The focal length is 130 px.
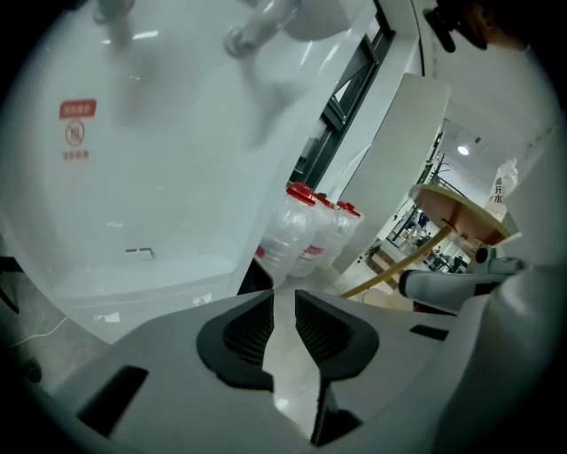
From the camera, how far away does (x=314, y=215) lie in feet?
1.83

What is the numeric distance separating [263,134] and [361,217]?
37.79 inches

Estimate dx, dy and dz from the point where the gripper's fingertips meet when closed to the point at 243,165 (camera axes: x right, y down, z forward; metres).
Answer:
(-0.047, -0.114, 0.017)

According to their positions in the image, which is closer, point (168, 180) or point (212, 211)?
point (168, 180)

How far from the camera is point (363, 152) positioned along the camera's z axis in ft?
2.89

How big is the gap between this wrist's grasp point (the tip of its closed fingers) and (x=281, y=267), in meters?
0.48

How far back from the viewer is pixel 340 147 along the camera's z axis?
1018mm

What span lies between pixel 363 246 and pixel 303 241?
0.67 metres

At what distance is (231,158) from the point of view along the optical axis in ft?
0.38

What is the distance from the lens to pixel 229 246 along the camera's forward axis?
0.18 meters

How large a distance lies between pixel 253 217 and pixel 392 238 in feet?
8.61

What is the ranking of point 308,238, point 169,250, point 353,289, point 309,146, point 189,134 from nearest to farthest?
1. point 189,134
2. point 169,250
3. point 308,238
4. point 353,289
5. point 309,146

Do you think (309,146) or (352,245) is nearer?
(352,245)

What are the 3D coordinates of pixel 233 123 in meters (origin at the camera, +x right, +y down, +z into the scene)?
(-0.043, -0.089, 0.098)

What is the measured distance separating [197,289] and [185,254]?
51 millimetres

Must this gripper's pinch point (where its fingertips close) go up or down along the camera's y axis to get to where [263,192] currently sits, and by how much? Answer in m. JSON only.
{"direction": "up", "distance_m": 0.088}

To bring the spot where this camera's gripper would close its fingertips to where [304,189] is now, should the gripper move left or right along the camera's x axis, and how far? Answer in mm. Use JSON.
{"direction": "right", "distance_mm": 78}

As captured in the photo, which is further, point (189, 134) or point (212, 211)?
point (212, 211)

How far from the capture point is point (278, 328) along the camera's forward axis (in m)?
0.50

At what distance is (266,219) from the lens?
163 mm

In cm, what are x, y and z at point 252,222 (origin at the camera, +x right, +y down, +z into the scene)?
(-3.5, -0.3, 15.7)

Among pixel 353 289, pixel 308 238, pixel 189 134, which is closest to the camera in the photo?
pixel 189 134

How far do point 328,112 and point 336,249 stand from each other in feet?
3.35

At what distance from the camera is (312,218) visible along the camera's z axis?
52.9 centimetres

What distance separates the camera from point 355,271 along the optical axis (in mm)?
1188

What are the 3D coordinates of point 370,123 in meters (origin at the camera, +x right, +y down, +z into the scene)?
(0.715, -0.814, 0.809)

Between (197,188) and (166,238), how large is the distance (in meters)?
0.07
